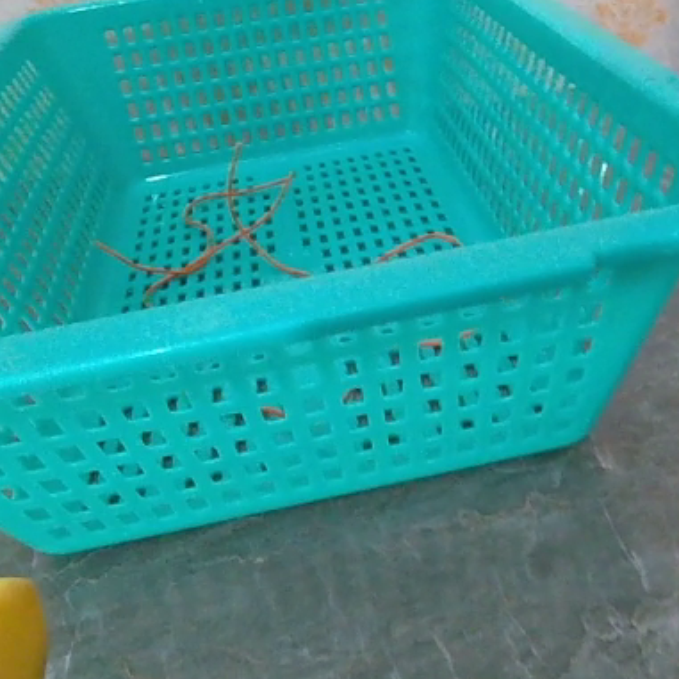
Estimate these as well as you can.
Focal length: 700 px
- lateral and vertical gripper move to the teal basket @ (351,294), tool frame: 9 mm to the left / 21 mm up
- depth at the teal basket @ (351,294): 142 mm
